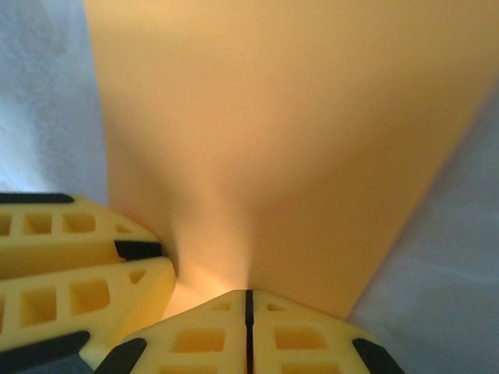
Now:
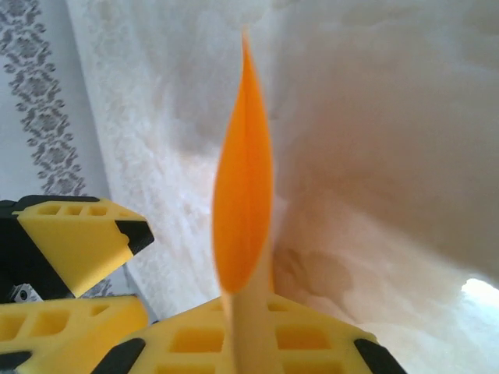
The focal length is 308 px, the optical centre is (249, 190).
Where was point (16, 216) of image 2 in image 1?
out of view
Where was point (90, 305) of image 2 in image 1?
moved
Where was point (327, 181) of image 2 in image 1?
[125, 124]
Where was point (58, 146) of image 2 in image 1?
out of view
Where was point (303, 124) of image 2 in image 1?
[91, 54]
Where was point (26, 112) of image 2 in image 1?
out of view
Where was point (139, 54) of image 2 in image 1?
out of view
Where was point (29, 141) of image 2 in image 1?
out of view
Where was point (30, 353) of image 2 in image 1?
moved
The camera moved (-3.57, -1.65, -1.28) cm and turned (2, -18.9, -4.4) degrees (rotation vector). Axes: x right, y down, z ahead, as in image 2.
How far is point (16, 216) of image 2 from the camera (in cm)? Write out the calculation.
In image 1: out of view, so can't triangulate
Estimated depth: about 15.0 cm
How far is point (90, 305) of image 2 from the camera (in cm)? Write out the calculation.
In image 1: it moved, so can't triangulate
Estimated depth: about 10.8 cm
